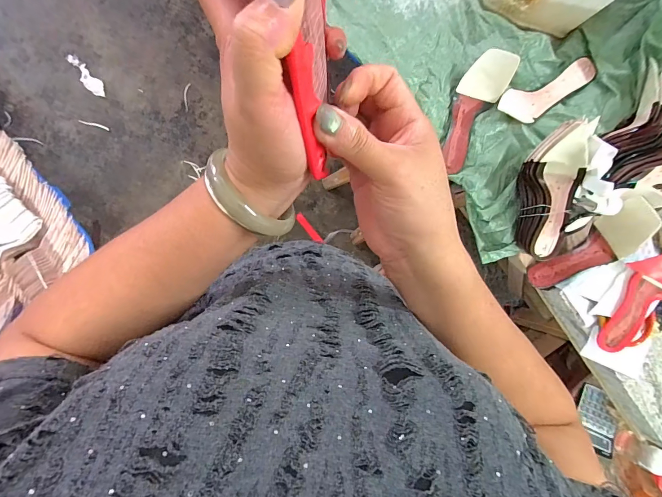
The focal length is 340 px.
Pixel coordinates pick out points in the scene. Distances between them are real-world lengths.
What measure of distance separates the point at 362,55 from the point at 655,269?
676mm

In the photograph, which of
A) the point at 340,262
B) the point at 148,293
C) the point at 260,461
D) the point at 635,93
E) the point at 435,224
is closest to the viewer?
the point at 260,461

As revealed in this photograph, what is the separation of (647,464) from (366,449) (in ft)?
4.121

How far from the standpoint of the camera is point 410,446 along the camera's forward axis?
0.158 metres

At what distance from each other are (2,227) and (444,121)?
1.239 m

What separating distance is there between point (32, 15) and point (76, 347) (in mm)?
1696

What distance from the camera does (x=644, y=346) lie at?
67.4 centimetres

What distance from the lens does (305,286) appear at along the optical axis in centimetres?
28.8

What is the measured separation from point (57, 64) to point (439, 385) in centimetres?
172.1

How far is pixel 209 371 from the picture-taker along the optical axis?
164mm

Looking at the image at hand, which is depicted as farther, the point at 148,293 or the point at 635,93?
the point at 635,93

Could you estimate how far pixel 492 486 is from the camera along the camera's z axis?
0.149m

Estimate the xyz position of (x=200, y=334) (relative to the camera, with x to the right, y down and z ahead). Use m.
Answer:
(-0.070, 0.046, 0.184)

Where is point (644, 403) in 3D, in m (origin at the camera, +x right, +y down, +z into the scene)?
(0.623, 0.308, 0.681)

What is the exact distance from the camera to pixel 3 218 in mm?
1001

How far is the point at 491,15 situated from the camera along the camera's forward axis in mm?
663

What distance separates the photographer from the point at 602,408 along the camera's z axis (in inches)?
36.99

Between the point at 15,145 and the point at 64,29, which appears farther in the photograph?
the point at 64,29

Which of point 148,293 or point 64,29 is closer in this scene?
point 148,293

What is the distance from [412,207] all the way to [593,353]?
2.298 feet

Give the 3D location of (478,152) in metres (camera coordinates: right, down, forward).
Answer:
(0.297, -0.194, 0.692)

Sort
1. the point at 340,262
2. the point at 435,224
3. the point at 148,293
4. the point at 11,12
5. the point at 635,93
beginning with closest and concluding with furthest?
the point at 435,224 → the point at 148,293 → the point at 340,262 → the point at 635,93 → the point at 11,12

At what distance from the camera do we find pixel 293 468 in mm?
147
